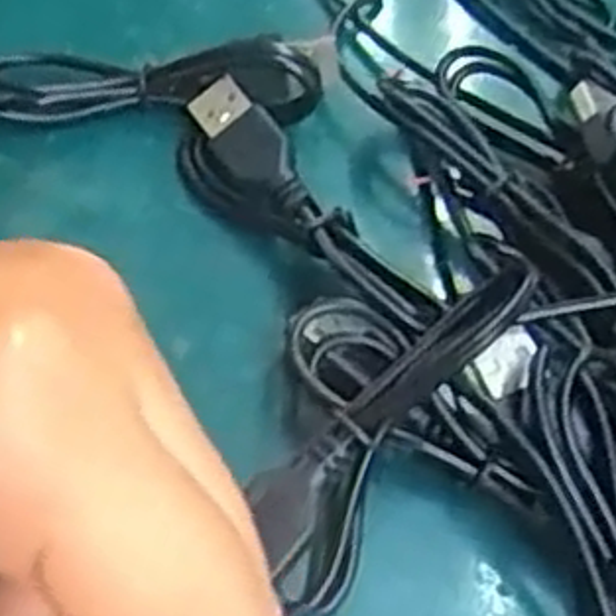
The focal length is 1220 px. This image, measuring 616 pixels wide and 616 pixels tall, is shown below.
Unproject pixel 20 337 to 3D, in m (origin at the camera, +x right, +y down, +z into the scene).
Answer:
(-0.033, 0.003, 0.141)

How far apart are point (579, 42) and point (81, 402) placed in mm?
205

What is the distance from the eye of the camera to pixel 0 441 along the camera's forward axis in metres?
0.136

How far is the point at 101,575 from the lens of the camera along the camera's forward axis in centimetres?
14.3

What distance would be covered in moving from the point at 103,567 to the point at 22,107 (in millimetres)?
153

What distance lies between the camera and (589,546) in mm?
224

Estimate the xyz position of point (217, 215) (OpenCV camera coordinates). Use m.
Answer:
(-0.020, -0.020, 0.268)

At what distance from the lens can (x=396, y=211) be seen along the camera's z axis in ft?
0.947

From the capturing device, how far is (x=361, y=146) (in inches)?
11.57

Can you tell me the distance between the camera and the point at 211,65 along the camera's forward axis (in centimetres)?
27.2

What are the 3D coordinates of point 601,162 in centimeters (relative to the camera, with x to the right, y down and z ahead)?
(6.2, -3.1, 26.4)

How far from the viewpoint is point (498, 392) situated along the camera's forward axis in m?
0.238

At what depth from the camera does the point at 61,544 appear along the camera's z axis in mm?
141

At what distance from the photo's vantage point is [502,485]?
23.6 cm
